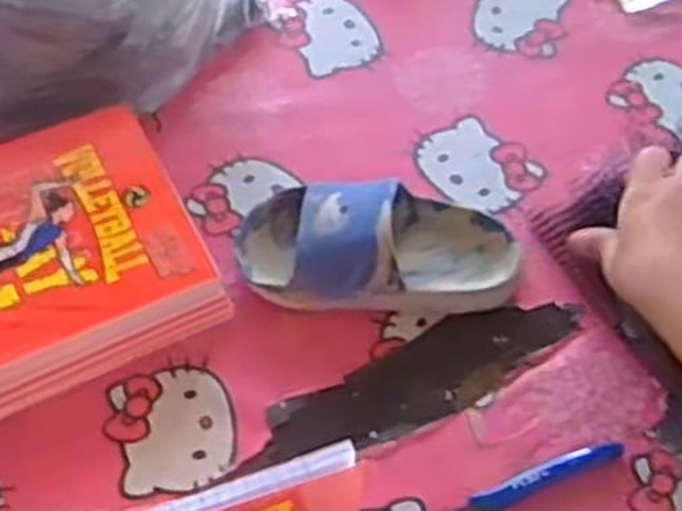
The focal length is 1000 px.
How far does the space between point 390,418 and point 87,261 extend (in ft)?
0.66

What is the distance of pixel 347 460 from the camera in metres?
0.42

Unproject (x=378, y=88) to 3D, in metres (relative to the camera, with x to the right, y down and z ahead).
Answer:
(0.027, -0.122, 0.733)

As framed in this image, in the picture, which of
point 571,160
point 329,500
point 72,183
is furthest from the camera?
point 571,160

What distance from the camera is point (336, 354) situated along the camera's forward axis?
2.016ft

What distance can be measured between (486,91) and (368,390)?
0.838 ft

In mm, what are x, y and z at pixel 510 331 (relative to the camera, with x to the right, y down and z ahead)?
(107, 48, 626)

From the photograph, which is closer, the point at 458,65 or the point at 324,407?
the point at 324,407

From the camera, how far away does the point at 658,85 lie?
740mm

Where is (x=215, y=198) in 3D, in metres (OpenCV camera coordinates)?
(-0.084, -0.039, 0.671)

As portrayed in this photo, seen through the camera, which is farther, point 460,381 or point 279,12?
point 279,12

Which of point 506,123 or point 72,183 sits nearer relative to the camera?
point 72,183

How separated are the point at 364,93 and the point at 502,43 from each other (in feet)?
0.39

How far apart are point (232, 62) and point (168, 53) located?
60 millimetres

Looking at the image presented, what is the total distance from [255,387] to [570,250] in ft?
0.73

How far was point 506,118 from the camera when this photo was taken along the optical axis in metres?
0.72

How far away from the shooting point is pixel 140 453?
1.881 ft

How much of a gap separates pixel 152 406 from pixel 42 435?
65 mm

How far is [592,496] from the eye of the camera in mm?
571

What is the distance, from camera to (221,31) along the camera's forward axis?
730mm

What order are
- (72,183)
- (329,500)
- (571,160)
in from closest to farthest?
(329,500)
(72,183)
(571,160)

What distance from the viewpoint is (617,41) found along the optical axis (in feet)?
2.54

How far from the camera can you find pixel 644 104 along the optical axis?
0.73m
